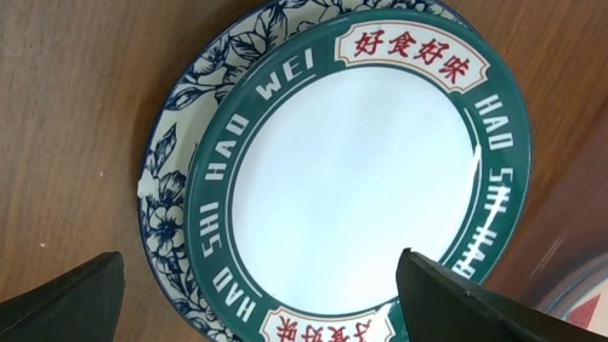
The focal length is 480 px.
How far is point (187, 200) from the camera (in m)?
0.224
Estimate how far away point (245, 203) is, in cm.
24.8
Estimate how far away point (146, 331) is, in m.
0.282
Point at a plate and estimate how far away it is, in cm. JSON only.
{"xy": [373, 140], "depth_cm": 25.9}
